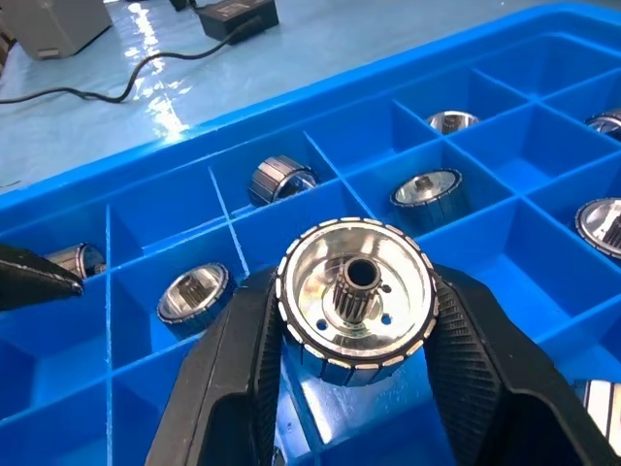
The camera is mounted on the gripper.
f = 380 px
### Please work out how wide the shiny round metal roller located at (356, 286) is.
3.4 cm

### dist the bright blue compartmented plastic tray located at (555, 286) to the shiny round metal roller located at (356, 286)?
11.2 cm

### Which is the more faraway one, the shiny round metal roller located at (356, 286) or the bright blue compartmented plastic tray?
the bright blue compartmented plastic tray

